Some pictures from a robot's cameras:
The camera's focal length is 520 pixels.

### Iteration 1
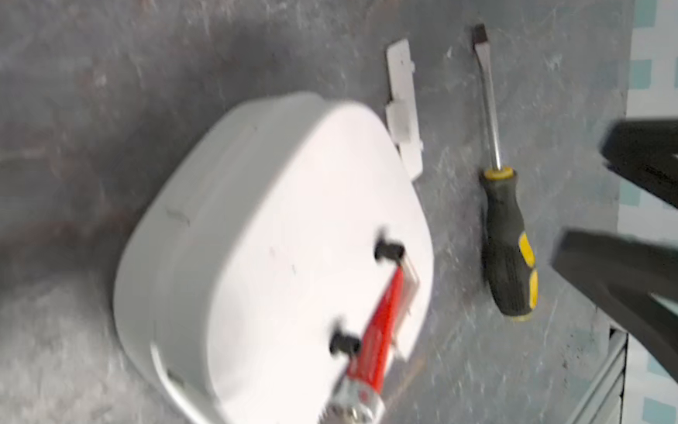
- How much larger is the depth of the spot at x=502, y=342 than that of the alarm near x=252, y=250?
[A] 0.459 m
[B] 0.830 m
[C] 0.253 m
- C

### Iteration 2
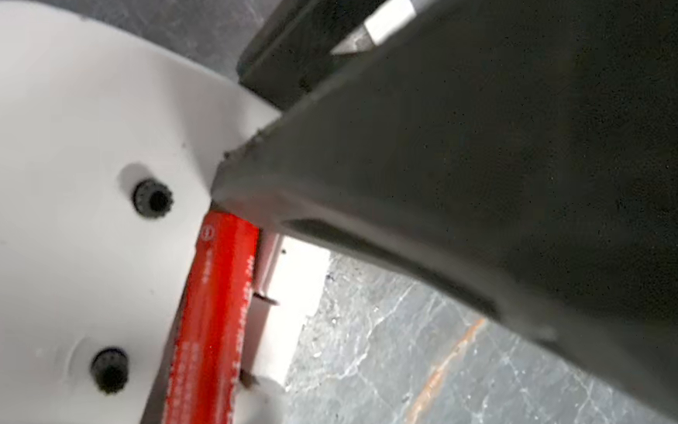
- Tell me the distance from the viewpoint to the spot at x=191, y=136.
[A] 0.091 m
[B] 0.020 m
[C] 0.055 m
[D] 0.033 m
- A
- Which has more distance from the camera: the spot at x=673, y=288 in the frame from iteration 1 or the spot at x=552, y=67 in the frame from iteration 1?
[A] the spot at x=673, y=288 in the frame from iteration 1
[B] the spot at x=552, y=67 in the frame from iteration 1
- B
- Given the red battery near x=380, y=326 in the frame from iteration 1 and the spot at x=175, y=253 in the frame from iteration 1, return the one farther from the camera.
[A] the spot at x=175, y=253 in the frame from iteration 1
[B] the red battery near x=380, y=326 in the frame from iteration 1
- B
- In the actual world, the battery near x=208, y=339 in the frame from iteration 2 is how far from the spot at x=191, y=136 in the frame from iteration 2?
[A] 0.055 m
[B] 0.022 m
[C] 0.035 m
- C
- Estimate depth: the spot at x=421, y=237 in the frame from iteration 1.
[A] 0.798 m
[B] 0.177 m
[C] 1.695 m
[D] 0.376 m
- B
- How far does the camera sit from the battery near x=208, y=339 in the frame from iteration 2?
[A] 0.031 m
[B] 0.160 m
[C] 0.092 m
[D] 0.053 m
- C
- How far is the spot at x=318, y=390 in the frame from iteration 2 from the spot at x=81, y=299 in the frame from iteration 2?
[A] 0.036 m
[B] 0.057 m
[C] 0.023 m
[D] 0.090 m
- D
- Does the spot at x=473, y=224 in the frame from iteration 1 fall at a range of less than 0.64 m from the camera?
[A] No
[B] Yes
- B
